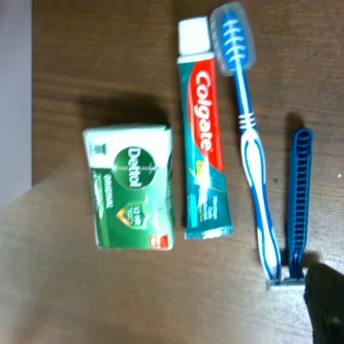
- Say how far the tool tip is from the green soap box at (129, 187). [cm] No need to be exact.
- 11 centimetres
